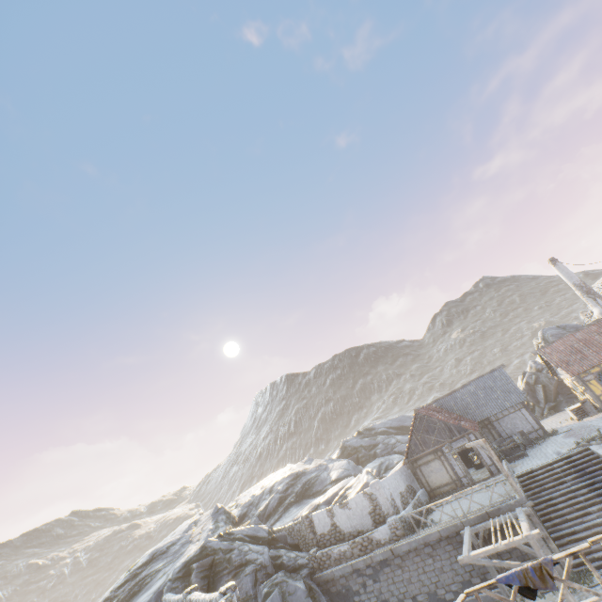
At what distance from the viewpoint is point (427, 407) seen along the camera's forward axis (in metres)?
26.5

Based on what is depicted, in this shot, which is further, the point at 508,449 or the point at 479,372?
the point at 479,372

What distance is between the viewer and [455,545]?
54.2ft

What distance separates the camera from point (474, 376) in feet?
255

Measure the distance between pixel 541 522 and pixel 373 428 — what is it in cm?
2928

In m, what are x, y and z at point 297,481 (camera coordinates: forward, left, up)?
(33.78, 0.37, -20.22)

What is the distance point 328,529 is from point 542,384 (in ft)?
90.6

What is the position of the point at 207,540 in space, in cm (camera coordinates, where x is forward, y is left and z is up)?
(2128, 662, -1693)

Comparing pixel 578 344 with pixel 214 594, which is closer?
pixel 214 594

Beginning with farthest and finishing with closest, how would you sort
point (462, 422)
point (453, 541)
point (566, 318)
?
point (566, 318), point (462, 422), point (453, 541)

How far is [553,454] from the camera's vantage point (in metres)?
19.3

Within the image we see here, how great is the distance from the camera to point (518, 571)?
8016 mm

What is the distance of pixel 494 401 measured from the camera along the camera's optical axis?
85.9ft

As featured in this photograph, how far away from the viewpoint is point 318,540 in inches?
837

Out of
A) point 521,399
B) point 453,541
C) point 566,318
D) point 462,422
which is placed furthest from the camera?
point 566,318

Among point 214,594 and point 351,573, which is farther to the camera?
point 351,573

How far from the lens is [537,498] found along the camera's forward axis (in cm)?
1731

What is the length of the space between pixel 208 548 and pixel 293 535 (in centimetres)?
624

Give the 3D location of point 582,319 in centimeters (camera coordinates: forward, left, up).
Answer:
(7294, -6826, -444)

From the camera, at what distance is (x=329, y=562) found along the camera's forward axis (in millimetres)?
19703

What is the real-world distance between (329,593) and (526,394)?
28326 mm

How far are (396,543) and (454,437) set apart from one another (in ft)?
27.8

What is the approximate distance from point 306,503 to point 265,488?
255 inches
